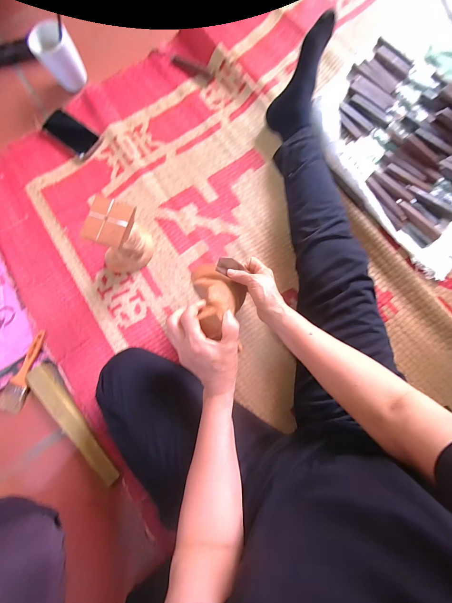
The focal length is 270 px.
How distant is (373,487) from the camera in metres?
0.234

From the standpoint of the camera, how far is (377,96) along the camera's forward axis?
1.963 ft

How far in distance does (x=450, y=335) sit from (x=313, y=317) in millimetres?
303

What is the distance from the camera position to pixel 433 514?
183 mm

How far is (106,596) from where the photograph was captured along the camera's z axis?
1.611ft

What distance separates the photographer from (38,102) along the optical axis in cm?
68.3

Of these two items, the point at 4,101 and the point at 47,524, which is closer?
the point at 47,524

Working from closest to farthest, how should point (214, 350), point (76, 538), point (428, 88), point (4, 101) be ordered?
1. point (214, 350)
2. point (76, 538)
3. point (428, 88)
4. point (4, 101)

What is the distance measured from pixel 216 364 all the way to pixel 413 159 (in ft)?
2.002

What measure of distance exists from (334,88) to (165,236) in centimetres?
52.4

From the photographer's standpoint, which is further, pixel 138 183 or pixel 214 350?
pixel 138 183

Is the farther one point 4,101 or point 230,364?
point 4,101

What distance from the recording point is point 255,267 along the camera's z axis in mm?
479

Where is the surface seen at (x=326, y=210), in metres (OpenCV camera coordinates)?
(0.190, -0.172, 0.505)

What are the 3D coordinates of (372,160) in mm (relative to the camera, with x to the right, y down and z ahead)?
(326, -313, 592)

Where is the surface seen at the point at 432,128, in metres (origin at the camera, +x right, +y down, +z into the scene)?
(0.451, -0.378, 0.581)

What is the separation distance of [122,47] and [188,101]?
23.3cm

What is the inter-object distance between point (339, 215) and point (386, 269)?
168 millimetres

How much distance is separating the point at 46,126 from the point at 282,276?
2.182 feet

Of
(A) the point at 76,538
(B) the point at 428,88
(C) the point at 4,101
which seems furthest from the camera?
(C) the point at 4,101

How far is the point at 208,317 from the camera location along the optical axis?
0.374m

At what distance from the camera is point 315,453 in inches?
14.12

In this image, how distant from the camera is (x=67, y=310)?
1.920 ft
